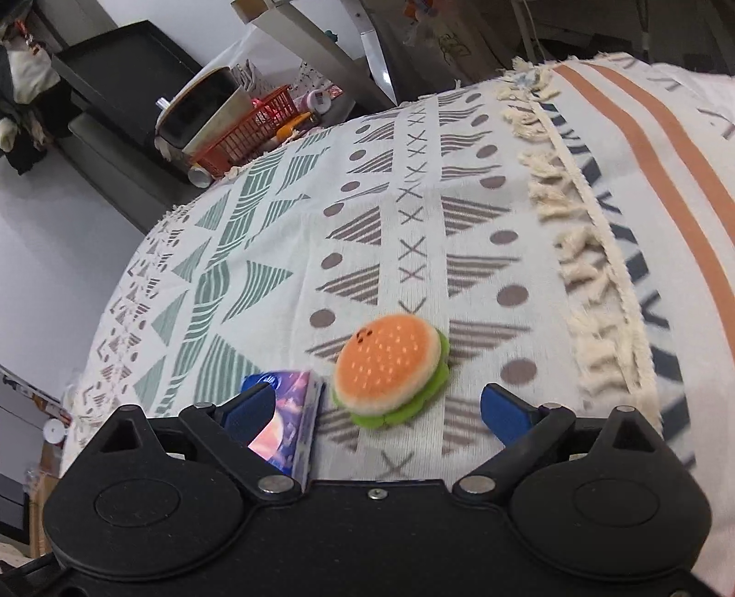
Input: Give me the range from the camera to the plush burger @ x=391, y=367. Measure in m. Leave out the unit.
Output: 0.154
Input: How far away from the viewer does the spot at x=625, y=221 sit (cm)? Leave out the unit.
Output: 15.5
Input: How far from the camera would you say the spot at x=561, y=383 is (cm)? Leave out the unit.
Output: 13.6
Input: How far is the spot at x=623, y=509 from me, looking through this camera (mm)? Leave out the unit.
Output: 40
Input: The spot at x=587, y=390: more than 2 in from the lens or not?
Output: yes
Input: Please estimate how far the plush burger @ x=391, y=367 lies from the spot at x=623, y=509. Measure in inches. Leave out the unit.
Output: 4.7
